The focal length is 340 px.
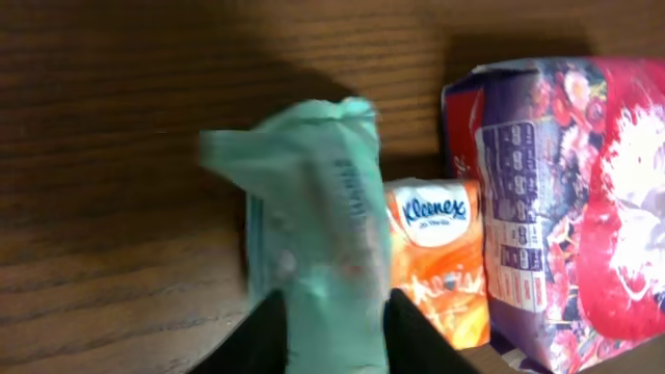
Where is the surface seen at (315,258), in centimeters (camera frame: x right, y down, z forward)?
(-0.6, 2.2, 10.7)

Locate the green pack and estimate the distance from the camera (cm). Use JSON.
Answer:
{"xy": [323, 239], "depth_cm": 10.8}

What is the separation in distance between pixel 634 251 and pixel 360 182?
0.399 ft

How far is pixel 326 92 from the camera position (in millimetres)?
152

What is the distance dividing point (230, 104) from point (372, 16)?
0.08 meters

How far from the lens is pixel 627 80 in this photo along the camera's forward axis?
0.464ft

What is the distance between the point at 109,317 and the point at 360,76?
14.1cm

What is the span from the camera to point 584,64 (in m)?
0.14

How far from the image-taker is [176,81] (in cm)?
13.0

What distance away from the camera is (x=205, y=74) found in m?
0.13

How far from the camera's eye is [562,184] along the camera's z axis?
0.419ft

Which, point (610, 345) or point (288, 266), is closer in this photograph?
point (288, 266)

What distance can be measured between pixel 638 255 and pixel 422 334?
12.9cm

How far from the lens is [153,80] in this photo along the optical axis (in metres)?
0.13

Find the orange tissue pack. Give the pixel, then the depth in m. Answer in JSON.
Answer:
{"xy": [442, 261], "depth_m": 0.134}

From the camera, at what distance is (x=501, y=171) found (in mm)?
131

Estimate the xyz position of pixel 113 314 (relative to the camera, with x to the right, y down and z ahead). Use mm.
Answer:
(-81, 46, 122)

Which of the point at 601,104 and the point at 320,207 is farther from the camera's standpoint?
the point at 601,104

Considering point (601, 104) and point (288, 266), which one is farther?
point (601, 104)
